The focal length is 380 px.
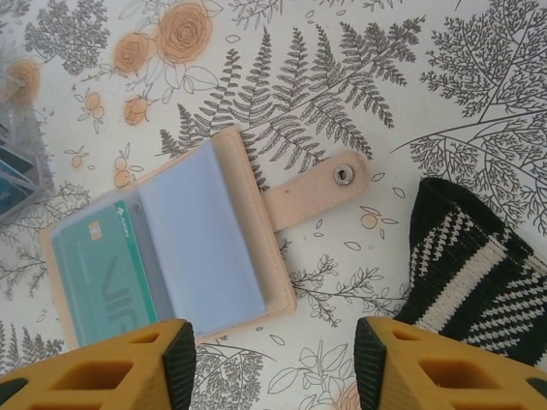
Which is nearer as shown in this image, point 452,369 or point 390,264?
point 452,369

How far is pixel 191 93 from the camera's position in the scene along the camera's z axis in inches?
8.93

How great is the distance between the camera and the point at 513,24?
165 mm

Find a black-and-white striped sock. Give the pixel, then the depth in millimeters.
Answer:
(504, 277), 150 millimeters

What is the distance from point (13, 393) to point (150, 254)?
0.536ft

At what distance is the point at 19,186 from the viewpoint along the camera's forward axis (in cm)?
25.3

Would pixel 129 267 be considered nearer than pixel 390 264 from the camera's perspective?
No

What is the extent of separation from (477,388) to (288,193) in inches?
5.50

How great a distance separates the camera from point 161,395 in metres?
0.070

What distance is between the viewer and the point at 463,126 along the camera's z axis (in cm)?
17.1

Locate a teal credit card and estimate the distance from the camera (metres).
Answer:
(103, 272), 0.229 metres

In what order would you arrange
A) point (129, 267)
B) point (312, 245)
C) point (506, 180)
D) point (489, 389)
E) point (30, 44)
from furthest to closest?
point (30, 44)
point (129, 267)
point (312, 245)
point (506, 180)
point (489, 389)

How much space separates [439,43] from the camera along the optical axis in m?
0.176

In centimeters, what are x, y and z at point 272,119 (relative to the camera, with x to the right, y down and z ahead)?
(-0.1, -4.6, 20.6)

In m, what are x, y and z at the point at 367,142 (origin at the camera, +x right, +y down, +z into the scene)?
(0.046, -0.031, 0.186)

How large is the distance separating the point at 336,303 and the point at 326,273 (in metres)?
0.015

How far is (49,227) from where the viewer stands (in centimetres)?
26.5

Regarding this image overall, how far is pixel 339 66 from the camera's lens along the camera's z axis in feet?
0.635

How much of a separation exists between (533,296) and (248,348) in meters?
0.134

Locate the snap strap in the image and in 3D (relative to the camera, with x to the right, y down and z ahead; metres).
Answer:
[316, 188], at (0.021, -0.009, 0.192)
